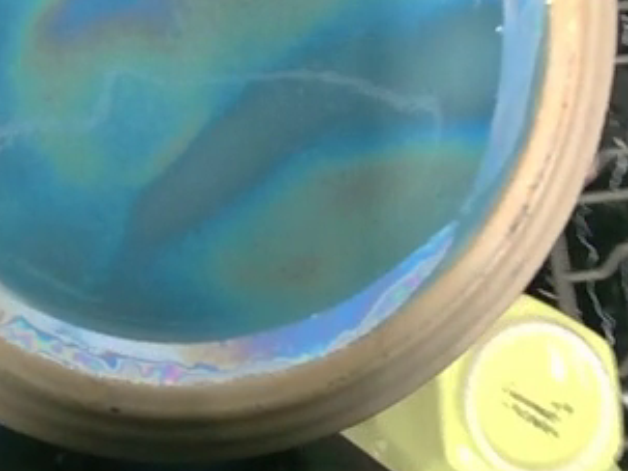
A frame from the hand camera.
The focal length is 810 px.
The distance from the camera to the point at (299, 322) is 8 centimetres.
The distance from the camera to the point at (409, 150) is 8 centimetres.
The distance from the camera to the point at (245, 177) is 8 centimetres.
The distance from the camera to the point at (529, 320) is 25 centimetres.
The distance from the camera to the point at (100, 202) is 8 centimetres.
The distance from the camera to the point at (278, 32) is 8 centimetres.
